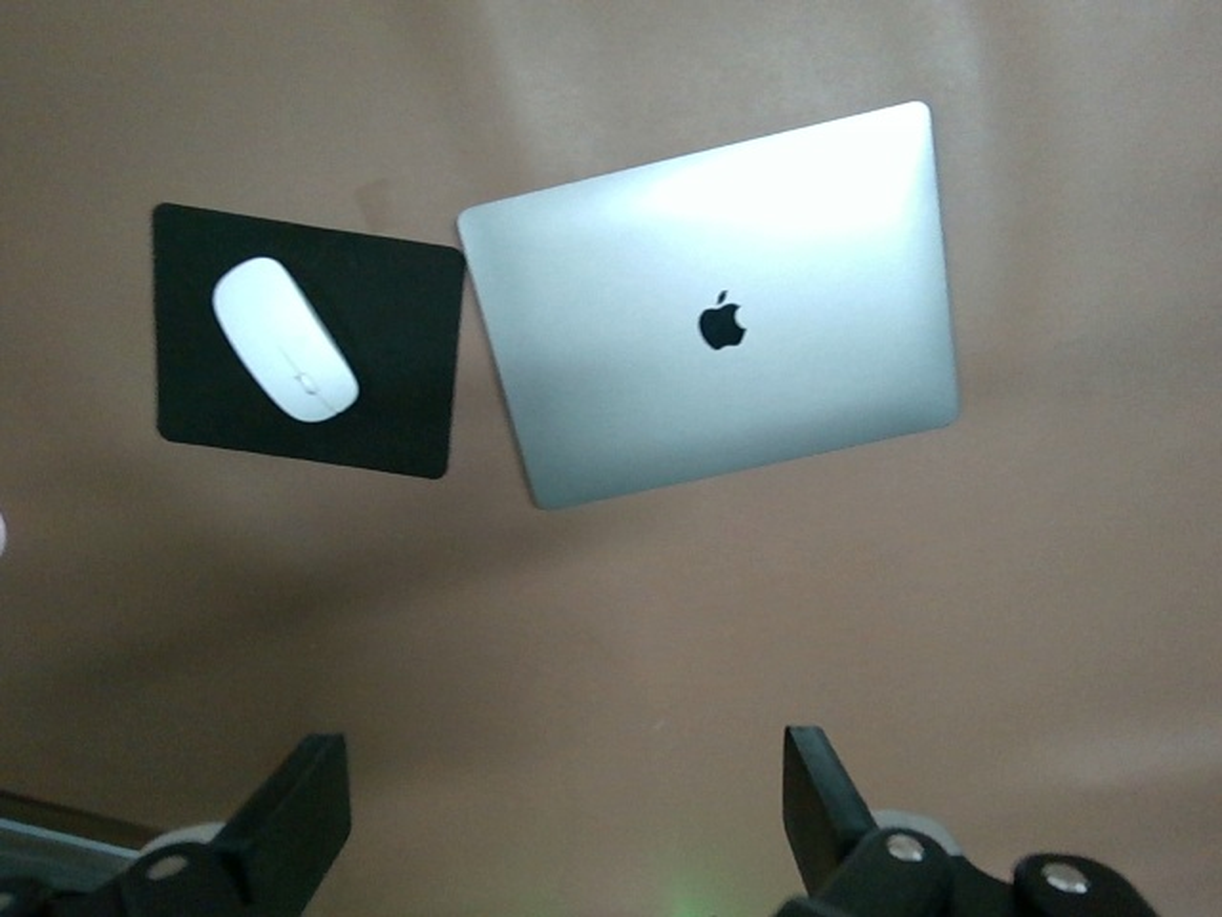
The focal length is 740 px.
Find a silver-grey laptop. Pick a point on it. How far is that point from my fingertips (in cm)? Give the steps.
Where the fingertips would meet: at (570, 746), depth ≈ 16.4 cm
Silver-grey laptop: at (722, 310), depth ≈ 48.9 cm
Ahead = object depth - fingertip depth = 48.9 - 16.4 = 32.5 cm
Right of the fingertips ≈ 8.0 cm
Down from the fingertips ≈ -16.5 cm
Straight-line distance = √(ahead² + right² + down²) = √(32.5² + 8.0² + (-16.5)²) = 37.3 cm
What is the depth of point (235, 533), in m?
0.542
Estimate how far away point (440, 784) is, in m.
0.606
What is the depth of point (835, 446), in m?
0.517
